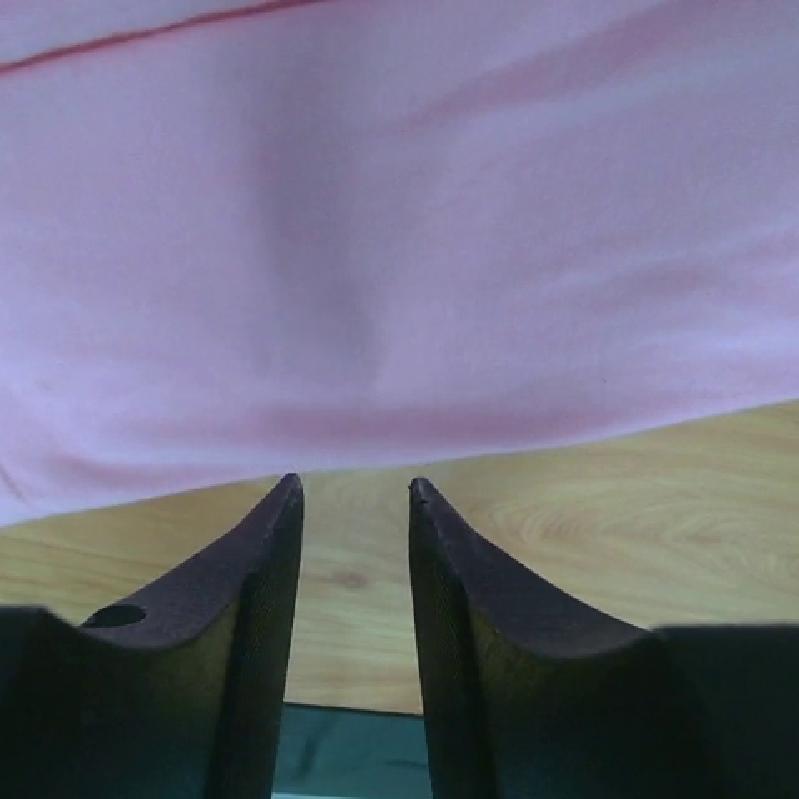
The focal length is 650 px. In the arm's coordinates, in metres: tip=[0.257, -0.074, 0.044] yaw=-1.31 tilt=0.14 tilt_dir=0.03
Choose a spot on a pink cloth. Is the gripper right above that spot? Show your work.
Pink cloth: pixel (132, 265)
Spot straight below the gripper: (351, 393)
Gap right in the picture ≈ -0.050 m
Gap up in the picture ≈ 0.040 m
Picture right, in the arm's axes = (cos(yaw), sin(yaw)) = (cos(-1.31), sin(-1.31)) = (0.258, -0.966)
Picture up, in the arm's axes = (-sin(yaw), cos(yaw)) = (0.966, 0.258)
Move = gap right × picture right + gap up × picture up = -0.050 × (0.258, -0.966) + 0.040 × (0.966, 0.258) = (0.026, 0.059) m
New position = tip + move = (0.257, -0.074) + (0.026, 0.059) = (0.283, -0.015) m
Length of the move = √(0.026² + 0.059²) = 0.064 m
Lined up (within 0.02 m)? 0.064 ≥ 0.02, so no
